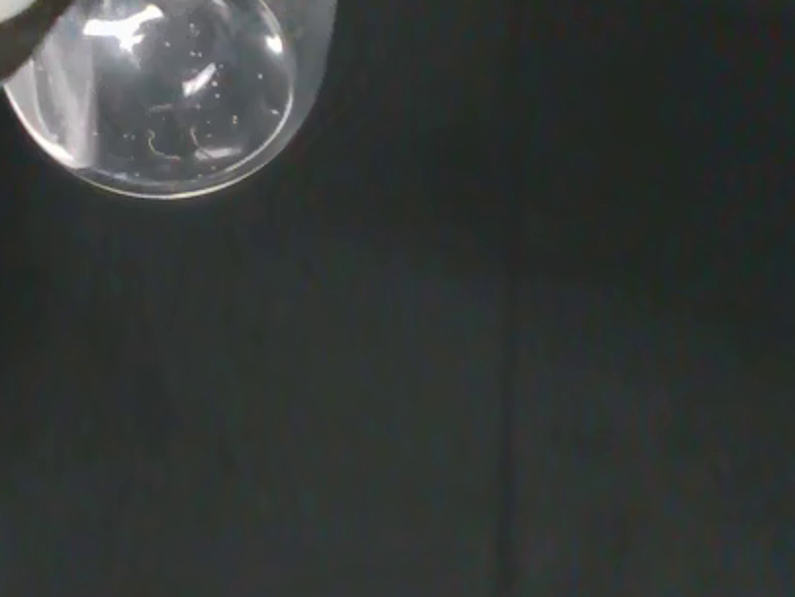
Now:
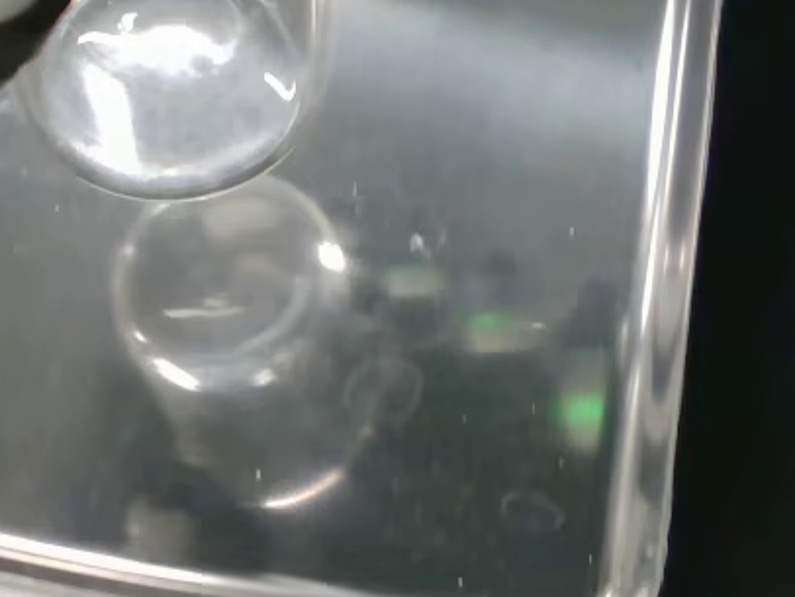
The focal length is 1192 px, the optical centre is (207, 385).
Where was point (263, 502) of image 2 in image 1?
out of view
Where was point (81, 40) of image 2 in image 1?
out of view
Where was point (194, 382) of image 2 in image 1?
out of view
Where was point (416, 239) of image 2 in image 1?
out of view
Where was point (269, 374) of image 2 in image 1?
out of view
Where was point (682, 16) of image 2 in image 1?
out of view
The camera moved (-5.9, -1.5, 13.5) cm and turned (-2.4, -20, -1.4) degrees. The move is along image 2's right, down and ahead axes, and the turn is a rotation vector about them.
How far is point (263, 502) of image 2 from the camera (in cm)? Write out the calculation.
In image 1: out of view, so can't triangulate
Estimated depth ~ 19.8 cm
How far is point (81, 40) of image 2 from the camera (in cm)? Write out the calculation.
In image 1: out of view, so can't triangulate
Estimated depth ~ 22.7 cm
